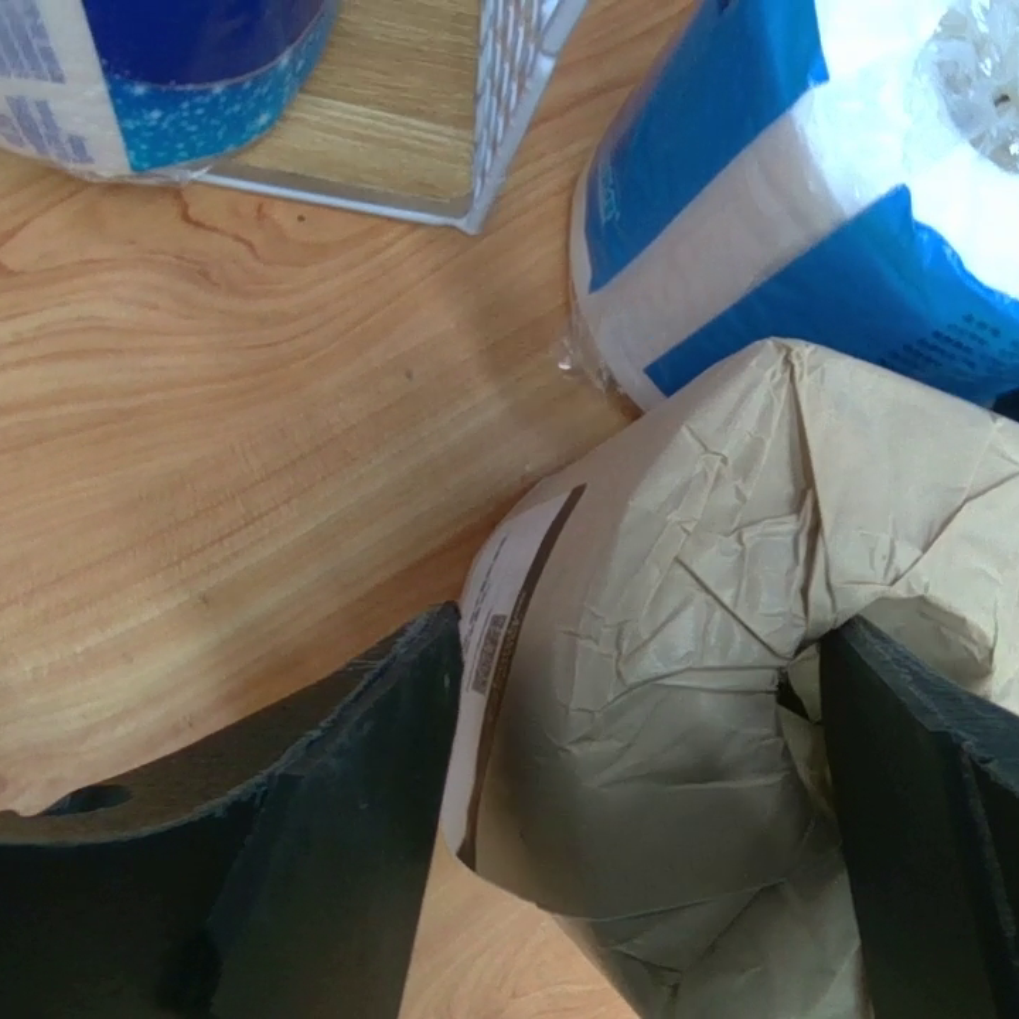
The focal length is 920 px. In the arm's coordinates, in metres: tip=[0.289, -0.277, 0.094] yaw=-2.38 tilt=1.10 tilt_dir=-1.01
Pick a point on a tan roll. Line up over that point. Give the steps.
Tan roll: pixel (725, 531)
Spot straight below the gripper: (639, 634)
Offset right in the image ≈ 0.004 m
Offset up in the image ≈ 0.013 m
Image right, in the arm's axes = (cos(yaw), sin(yaw)) = (cos(-2.38), sin(-2.38)) = (-0.724, -0.690)
Image up, in the arm's axes = (-sin(yaw), cos(yaw)) = (0.690, -0.724)
Move = offset right × image right + offset up × image up = 0.004 × (-0.724, -0.690) + 0.013 × (0.690, -0.724) = (0.006, -0.012) m
Target = tip + move = (0.289, -0.277) + (0.006, -0.012) = (0.295, -0.289) m
Length of the move = √(0.006² + (-0.012)²) = 0.013 m
Already lined up (within 0.02 m)? 0.013 < 0.02, so yes
